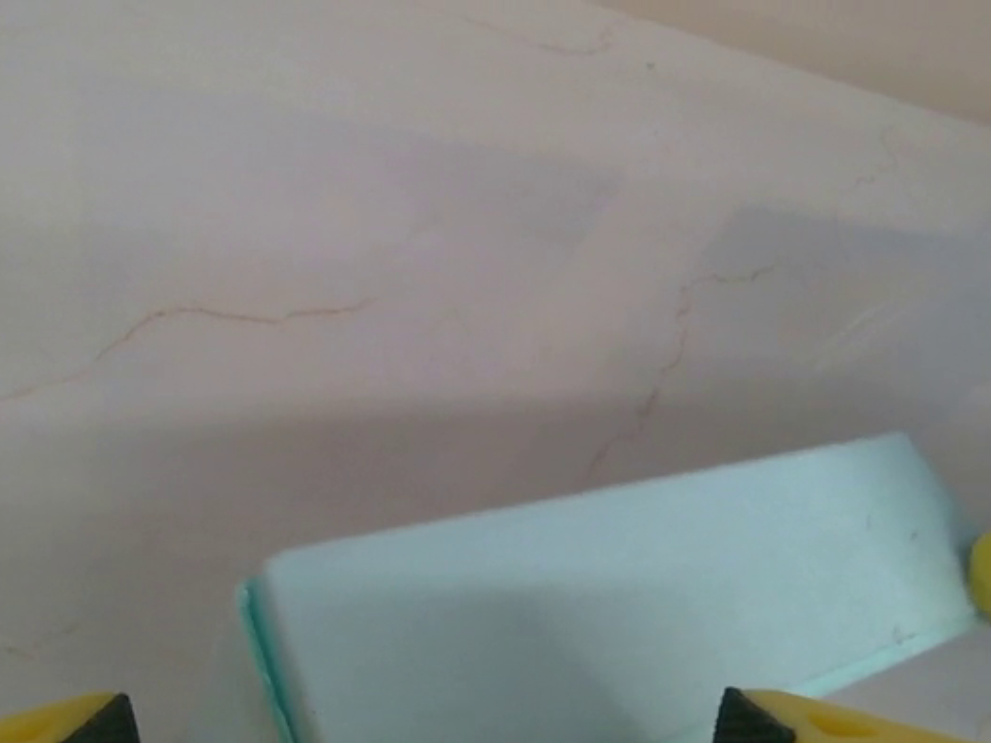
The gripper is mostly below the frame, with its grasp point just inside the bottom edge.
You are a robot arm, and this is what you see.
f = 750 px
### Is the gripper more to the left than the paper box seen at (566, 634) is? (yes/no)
yes

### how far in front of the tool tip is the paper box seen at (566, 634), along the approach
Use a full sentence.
The gripper's remaining advance to be level with the paper box seen at (566, 634) is 1.9 centimetres.

